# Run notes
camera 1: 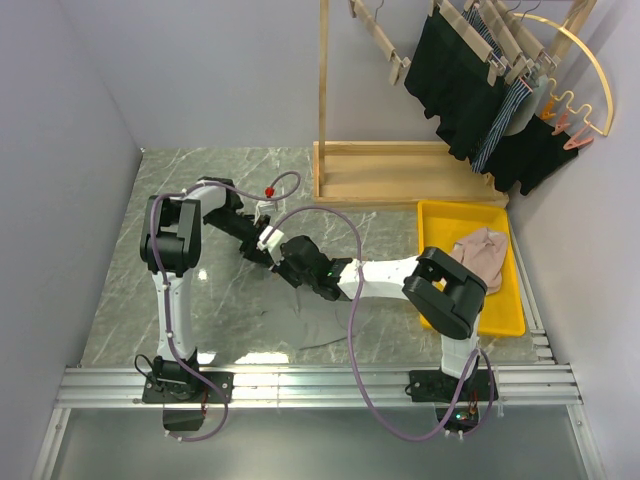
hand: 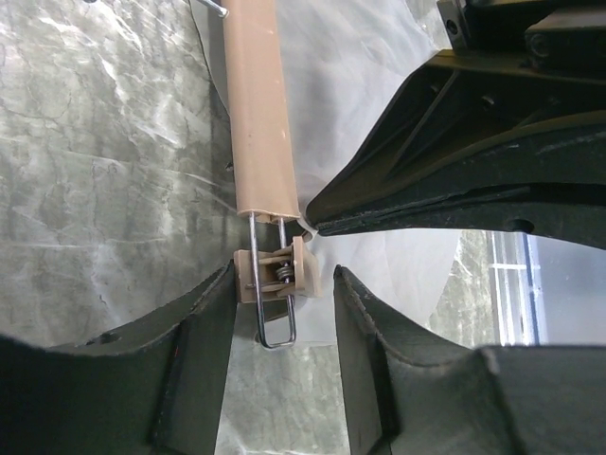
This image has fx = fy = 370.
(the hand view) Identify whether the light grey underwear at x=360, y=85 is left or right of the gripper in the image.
For the light grey underwear at x=360, y=85, it's right.
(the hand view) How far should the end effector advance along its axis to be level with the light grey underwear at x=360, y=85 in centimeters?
Roughly 15.7 cm.
